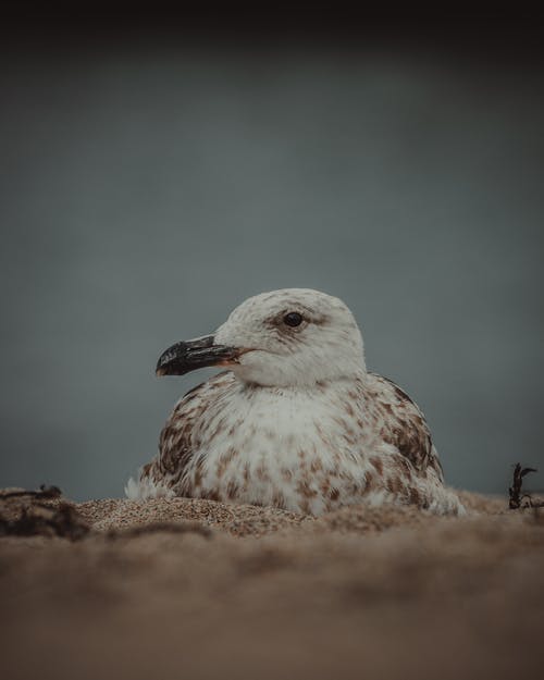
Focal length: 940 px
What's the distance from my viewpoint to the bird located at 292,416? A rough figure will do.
57 cm
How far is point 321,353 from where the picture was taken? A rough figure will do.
60 cm
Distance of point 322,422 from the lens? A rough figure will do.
57 cm
